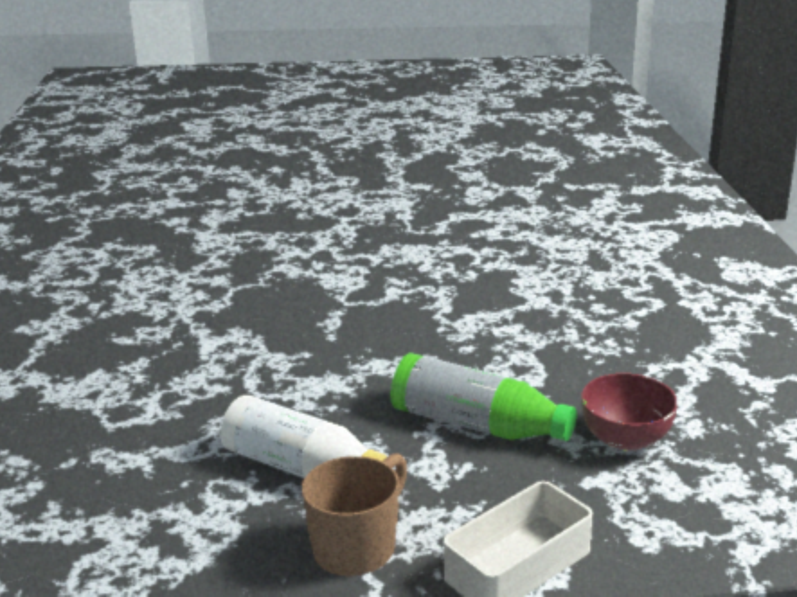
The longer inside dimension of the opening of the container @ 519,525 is 4.1 in.
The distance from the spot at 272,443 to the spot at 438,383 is 6.2 in.
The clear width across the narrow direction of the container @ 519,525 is 2.1 in.
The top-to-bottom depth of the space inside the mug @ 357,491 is 2.2 in.
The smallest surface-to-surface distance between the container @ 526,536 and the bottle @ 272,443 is 4.0 in.
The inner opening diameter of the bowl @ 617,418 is 3.2 in.
